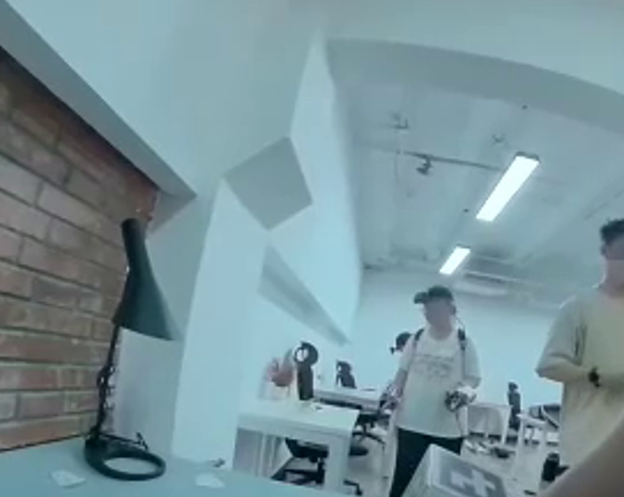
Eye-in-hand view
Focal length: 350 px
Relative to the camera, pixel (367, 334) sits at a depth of 4.90 m.
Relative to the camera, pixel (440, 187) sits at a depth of 3.92 m.
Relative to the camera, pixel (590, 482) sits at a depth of 0.15 m.
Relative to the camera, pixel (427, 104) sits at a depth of 2.88 m.
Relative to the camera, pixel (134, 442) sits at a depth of 0.71 m.
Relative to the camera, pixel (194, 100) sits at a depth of 0.89 m.
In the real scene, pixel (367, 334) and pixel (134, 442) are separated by 4.44 m, point to point.
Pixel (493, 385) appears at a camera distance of 4.23 m.
